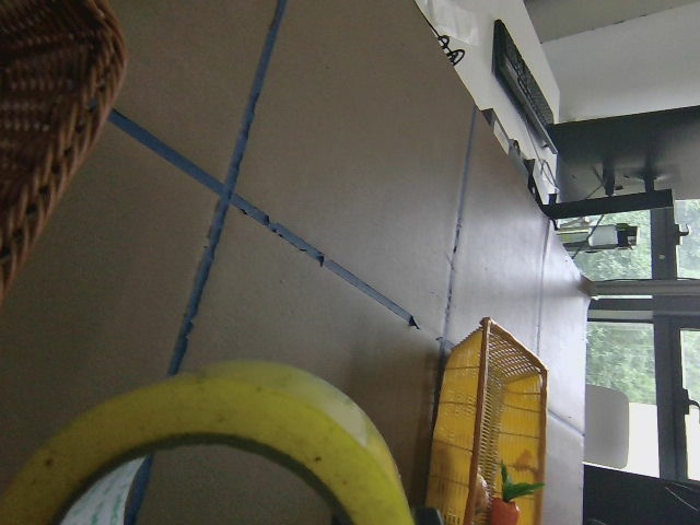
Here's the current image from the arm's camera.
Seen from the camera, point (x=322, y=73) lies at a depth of 45.0 centimetres.
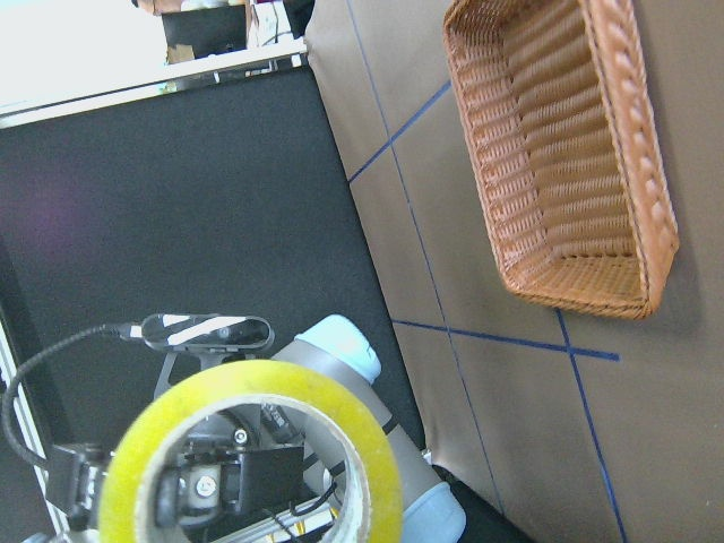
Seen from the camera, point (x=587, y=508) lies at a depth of 76.4 centimetres.
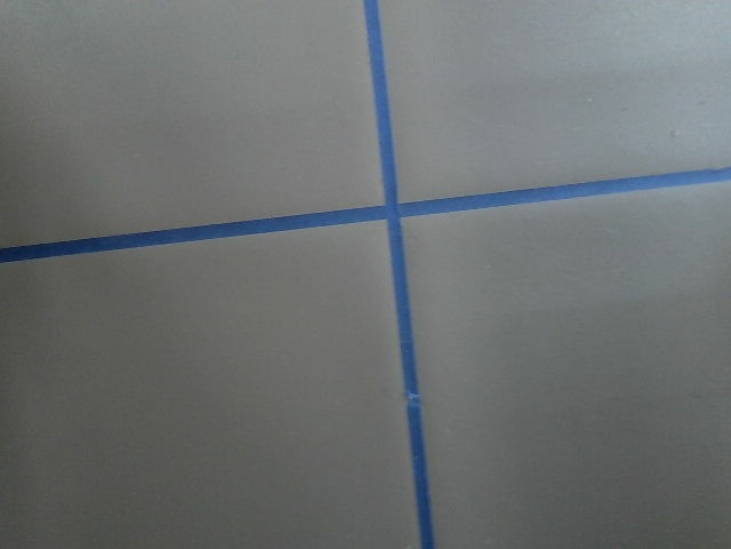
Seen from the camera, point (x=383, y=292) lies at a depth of 39.2 centimetres.
